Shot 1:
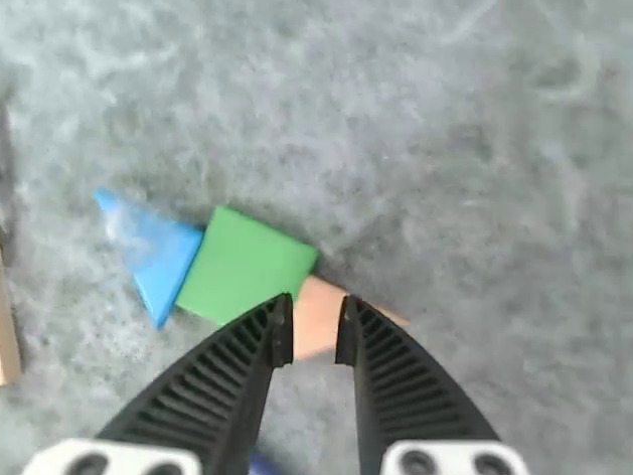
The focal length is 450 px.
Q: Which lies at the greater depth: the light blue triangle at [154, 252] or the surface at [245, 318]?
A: the light blue triangle at [154, 252]
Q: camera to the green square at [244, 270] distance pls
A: ~14.6 cm
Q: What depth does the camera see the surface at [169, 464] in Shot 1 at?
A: ~7.3 cm
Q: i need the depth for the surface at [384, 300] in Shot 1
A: ~15.1 cm
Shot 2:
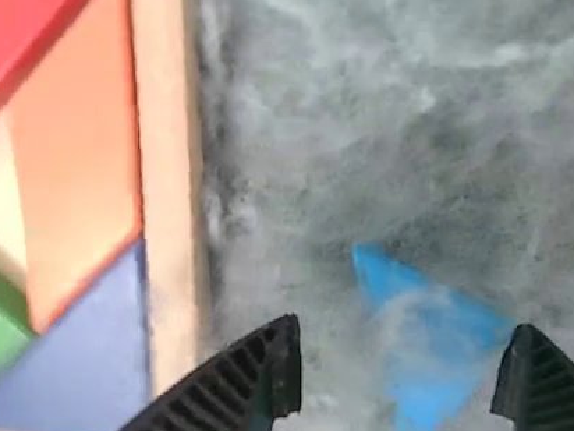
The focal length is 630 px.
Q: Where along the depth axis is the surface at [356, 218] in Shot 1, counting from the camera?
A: ~14.9 cm
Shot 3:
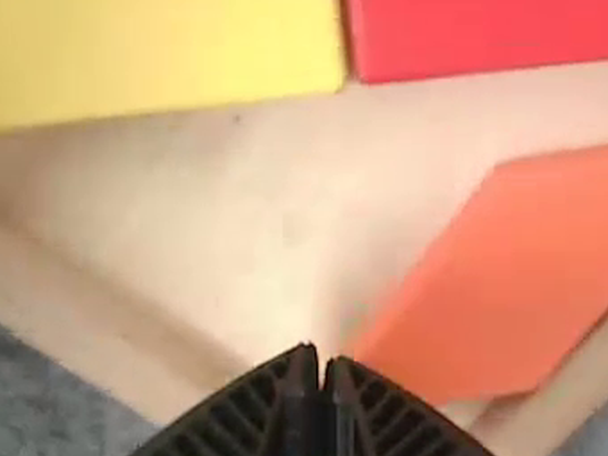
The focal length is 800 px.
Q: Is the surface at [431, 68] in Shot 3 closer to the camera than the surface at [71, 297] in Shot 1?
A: yes
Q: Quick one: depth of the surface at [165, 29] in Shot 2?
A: ~12.3 cm
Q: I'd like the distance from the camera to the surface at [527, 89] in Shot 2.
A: ~11.9 cm
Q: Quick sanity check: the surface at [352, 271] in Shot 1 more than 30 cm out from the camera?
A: no
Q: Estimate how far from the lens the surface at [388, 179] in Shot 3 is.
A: ~12.1 cm
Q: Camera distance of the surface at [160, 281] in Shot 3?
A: ~13.0 cm
